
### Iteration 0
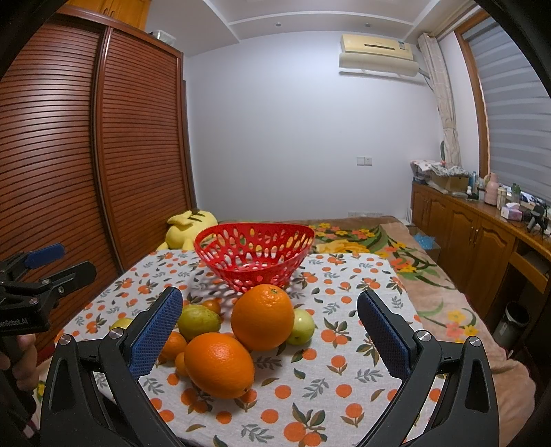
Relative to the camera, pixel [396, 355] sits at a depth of 6.3 cm.
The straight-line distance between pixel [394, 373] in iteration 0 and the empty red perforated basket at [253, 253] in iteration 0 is 47.1 cm.

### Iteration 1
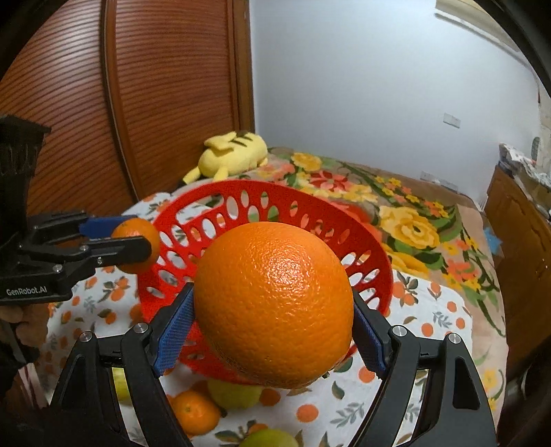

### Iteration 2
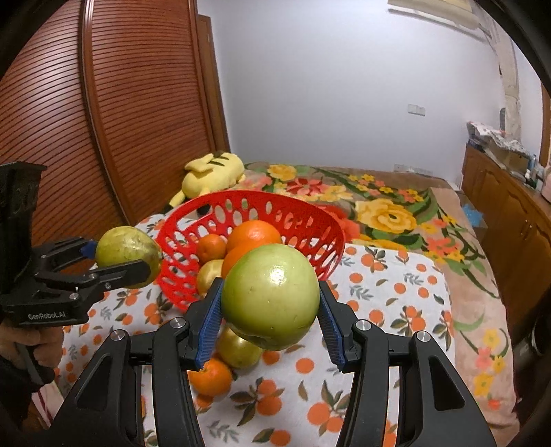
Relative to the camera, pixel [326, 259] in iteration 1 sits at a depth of 8.6 cm.

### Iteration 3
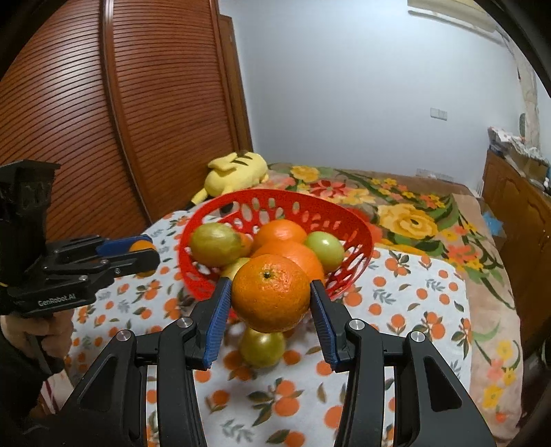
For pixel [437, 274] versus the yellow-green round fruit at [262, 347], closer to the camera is the yellow-green round fruit at [262, 347].

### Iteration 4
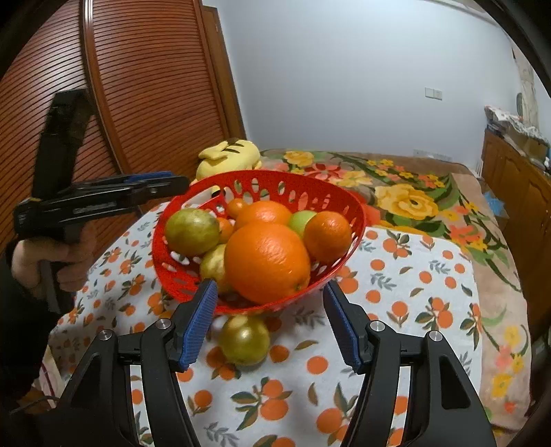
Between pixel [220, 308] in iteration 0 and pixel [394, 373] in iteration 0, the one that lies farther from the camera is pixel [220, 308] in iteration 0.
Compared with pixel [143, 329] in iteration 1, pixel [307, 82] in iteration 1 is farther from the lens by 153.1 cm.
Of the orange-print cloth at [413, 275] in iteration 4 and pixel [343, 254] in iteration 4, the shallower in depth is pixel [343, 254] in iteration 4.
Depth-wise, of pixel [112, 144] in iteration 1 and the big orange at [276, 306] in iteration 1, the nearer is the big orange at [276, 306] in iteration 1.
